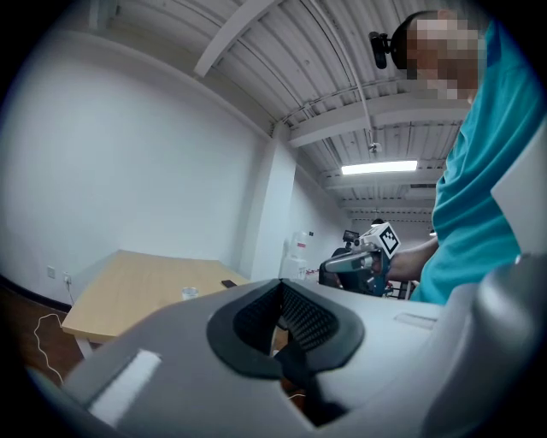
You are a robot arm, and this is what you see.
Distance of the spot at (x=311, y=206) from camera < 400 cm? yes
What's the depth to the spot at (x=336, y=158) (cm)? 243.5 cm
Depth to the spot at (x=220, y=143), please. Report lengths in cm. 133.1 cm
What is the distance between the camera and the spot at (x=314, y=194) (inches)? 119.8 in
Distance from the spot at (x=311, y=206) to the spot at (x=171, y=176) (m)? 2.661 m
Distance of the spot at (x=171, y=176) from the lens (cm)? 100.9 cm
